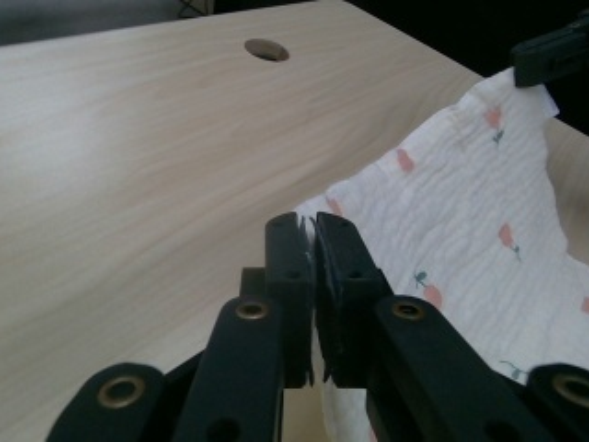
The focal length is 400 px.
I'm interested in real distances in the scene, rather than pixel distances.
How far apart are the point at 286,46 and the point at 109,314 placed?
355 mm

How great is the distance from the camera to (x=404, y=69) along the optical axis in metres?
0.485

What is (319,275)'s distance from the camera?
9.2 cm

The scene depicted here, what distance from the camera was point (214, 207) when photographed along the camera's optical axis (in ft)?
0.834

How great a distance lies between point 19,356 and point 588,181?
1.610ft

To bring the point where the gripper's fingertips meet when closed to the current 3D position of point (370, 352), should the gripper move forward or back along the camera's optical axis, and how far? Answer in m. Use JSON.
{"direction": "back", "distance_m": 0.036}

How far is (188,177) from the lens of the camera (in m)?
0.265

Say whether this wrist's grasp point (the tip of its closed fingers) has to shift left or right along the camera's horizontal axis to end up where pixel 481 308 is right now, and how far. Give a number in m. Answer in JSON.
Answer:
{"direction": "right", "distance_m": 0.109}

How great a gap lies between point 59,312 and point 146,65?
242 mm

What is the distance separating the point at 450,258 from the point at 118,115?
250 mm

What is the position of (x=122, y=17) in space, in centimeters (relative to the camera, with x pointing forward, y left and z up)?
(173.8, 77.3, 91.4)

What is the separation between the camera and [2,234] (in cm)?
19.9

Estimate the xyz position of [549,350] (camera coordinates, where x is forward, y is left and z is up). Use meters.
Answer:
(0.240, -0.148, -0.076)

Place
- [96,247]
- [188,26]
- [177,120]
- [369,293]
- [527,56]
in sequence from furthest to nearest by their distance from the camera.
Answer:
1. [188,26]
2. [177,120]
3. [527,56]
4. [96,247]
5. [369,293]

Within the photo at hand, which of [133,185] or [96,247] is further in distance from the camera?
[133,185]

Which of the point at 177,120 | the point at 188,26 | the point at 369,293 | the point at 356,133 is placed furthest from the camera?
the point at 188,26

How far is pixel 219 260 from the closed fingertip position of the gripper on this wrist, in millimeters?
124

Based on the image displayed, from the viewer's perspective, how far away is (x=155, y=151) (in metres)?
0.273

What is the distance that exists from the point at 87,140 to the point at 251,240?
0.133m

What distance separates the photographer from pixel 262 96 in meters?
0.359

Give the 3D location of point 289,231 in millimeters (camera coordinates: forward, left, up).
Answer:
(97, 1, -2)

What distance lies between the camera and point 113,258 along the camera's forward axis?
209 mm

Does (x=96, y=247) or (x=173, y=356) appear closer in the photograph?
(x=173, y=356)

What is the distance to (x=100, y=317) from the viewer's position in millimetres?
186

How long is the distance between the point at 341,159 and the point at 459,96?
0.230 meters

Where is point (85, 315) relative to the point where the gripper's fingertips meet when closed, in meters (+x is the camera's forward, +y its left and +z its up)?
(0.071, 0.102, -0.038)

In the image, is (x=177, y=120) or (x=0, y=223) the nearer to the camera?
(x=0, y=223)
